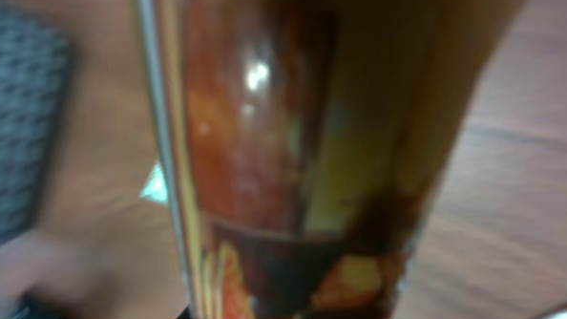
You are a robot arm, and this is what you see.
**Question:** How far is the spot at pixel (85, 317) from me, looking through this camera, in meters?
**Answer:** approx. 0.484 meters

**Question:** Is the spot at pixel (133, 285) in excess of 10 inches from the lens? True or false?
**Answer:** true

